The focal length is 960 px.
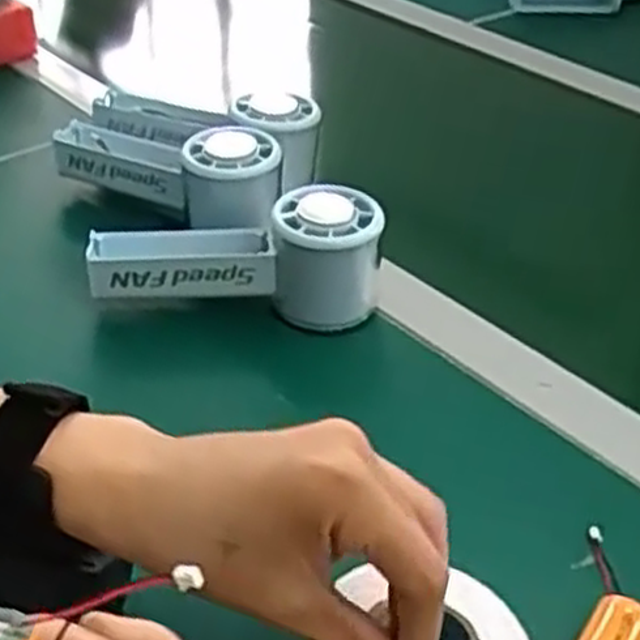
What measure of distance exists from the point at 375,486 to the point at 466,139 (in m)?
0.778

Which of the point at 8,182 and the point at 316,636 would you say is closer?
the point at 316,636

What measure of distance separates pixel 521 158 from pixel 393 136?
0.541 ft

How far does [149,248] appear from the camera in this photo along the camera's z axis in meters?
0.486

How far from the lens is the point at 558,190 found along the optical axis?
1.022 metres

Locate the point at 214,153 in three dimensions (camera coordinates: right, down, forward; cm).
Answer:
(-5.9, -9.4, 53.1)

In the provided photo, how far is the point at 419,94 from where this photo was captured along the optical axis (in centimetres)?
99.3

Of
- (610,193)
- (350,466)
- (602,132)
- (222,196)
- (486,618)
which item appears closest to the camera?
(350,466)

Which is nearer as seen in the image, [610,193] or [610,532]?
[610,532]

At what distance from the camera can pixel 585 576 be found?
15.48 inches

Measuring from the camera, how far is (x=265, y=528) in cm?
28.9

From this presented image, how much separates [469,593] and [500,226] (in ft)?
2.685

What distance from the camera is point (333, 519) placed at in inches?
11.13

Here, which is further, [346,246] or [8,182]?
[8,182]

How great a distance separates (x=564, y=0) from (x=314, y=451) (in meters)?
0.763

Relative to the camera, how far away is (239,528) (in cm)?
29.1

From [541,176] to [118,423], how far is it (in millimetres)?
774

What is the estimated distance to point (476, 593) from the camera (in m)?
0.355

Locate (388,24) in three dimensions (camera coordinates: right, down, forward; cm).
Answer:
(6.6, -28.6, 91.8)

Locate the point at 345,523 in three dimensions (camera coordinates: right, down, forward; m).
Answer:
(0.007, 0.059, 0.284)

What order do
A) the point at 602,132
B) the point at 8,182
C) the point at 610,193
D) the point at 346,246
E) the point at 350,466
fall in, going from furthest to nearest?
the point at 610,193
the point at 602,132
the point at 8,182
the point at 346,246
the point at 350,466

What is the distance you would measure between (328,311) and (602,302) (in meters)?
0.732

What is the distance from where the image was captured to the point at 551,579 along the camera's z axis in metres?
0.395
